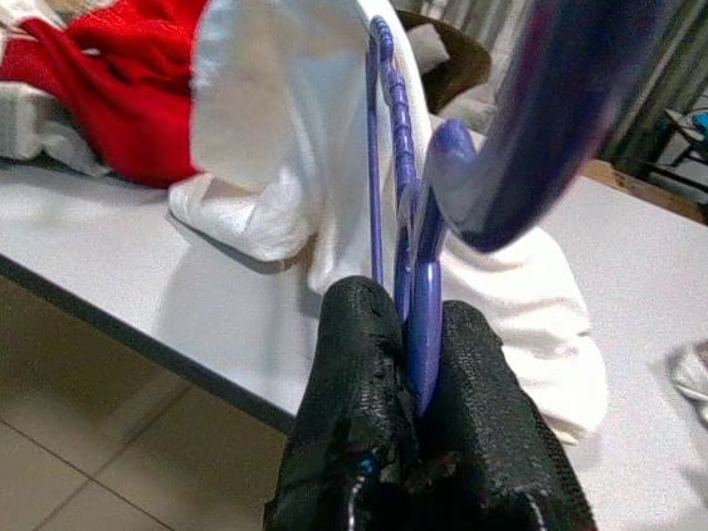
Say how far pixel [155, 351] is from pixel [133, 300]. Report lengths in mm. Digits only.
38

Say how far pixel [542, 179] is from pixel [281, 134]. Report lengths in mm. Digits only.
261

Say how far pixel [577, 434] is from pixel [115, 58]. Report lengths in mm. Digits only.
405

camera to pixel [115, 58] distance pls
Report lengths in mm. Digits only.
376

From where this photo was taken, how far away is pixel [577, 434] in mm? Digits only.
288

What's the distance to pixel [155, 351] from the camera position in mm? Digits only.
278

